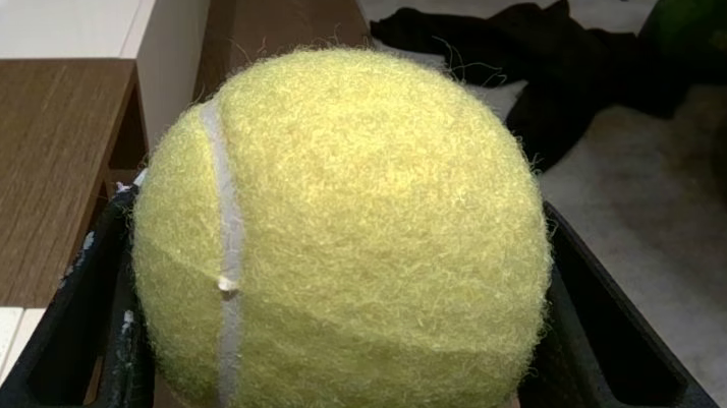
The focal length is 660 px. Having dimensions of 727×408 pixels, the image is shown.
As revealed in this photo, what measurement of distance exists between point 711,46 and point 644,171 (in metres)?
0.411

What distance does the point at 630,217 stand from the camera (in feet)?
3.963

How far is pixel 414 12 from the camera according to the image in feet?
5.458

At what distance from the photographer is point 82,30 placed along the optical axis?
2.436 feet

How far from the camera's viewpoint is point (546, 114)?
1.377 meters

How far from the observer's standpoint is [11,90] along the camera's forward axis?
0.624m

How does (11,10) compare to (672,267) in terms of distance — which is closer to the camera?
(11,10)

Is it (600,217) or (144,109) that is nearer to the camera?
(144,109)

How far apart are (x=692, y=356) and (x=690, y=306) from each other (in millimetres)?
97

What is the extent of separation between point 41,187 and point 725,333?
3.091 ft

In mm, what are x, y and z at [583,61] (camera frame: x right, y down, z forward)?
(441, -291, 1462)

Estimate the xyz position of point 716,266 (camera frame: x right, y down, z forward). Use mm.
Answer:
(544, 99, 1130)

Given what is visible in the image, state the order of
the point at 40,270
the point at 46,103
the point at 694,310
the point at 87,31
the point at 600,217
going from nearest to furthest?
the point at 40,270
the point at 46,103
the point at 87,31
the point at 694,310
the point at 600,217

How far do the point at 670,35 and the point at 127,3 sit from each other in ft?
3.992

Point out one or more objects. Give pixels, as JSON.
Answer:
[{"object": "fuzzy yellow-green tennis ball", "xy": [349, 261]}]

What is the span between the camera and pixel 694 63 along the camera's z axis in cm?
156.3

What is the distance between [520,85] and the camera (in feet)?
4.966

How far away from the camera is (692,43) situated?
154.2 cm
